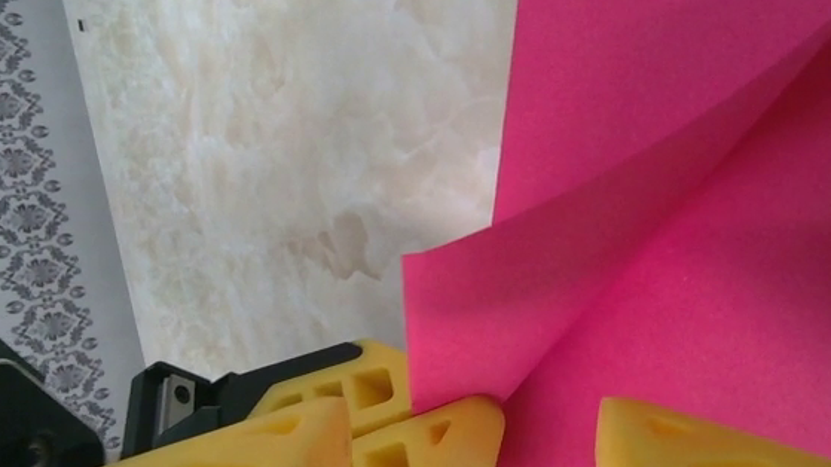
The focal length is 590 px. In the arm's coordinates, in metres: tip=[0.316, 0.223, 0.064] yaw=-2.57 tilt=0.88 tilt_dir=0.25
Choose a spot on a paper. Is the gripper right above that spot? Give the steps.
Paper: at (714, 243)
Spot straight below the gripper: (653, 334)
Gap right in the picture ≈ 0.012 m
Gap up in the picture ≈ 0.023 m
Picture right, in the arm's axes = (cos(yaw), sin(yaw)) = (cos(-2.57), sin(-2.57)) = (-0.841, -0.541)
Picture up, in the arm's axes = (-sin(yaw), cos(yaw)) = (0.541, -0.841)
Move = gap right × picture right + gap up × picture up = 0.012 × (-0.841, -0.541) + 0.023 × (0.541, -0.841) = (0.002, -0.026) m
Target = tip + move = (0.316, 0.223) + (0.002, -0.026) = (0.318, 0.197) m
Distance to move = √(0.002² + (-0.026)²) = 0.026 m
Lined up (within 0.02 m)? 0.026 ≥ 0.02, so no
